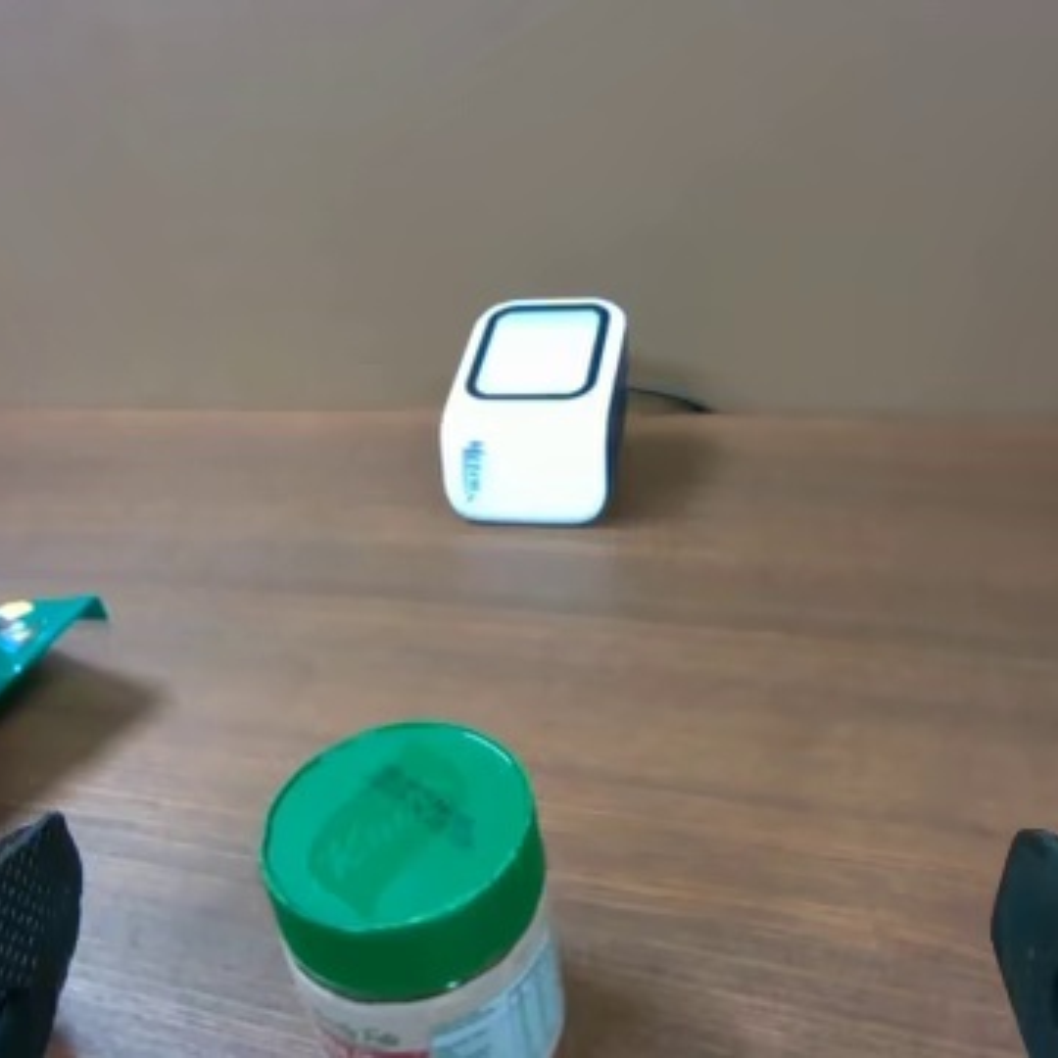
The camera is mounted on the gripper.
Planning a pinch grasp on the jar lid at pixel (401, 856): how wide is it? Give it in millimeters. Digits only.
61
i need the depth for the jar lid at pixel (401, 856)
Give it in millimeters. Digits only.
213
